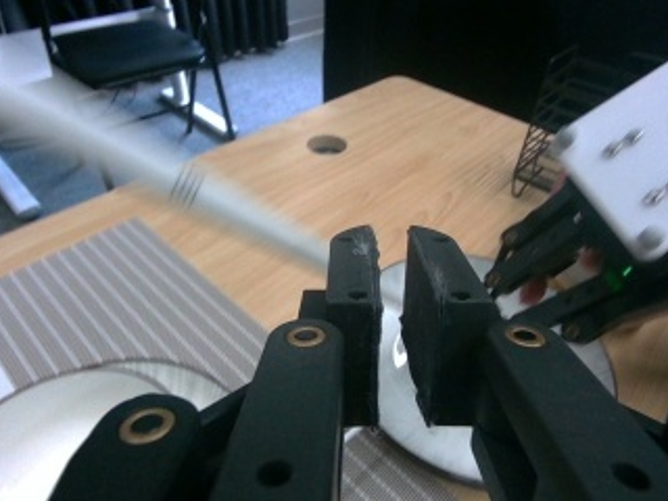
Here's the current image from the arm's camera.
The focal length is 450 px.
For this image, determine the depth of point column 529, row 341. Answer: 7.0 centimeters
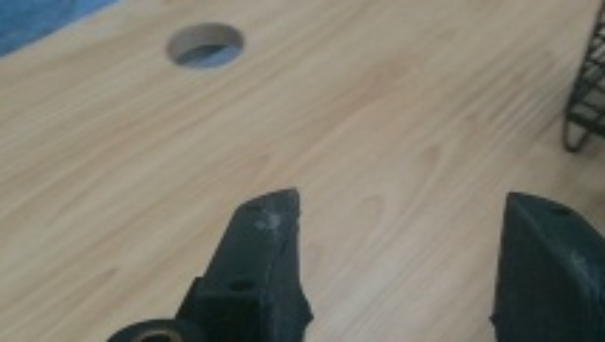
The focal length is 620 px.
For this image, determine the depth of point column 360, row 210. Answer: 30.5 centimeters
